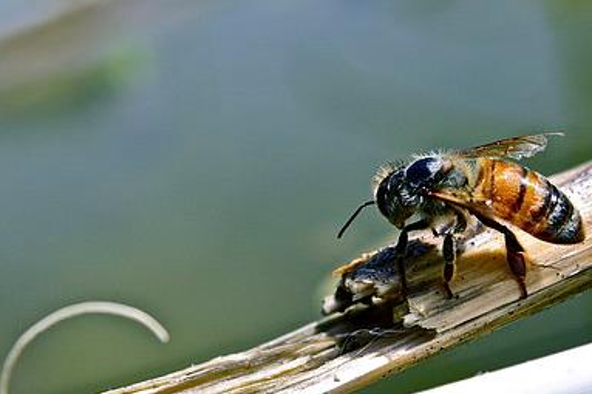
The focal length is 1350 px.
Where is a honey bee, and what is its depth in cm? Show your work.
Location: (475, 197)
Edges: (364, 203), (574, 206)
Apparent size = √((574 − 364)² + (206 − 203)²) = 210 px
Actual size ≈ 1.3 cm
Depth = focal length × actual size / apparent size = 1350 × 1.3 / 210 = 8.4 cm
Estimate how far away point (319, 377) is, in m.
0.078
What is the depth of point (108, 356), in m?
0.092
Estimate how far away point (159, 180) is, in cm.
10.0
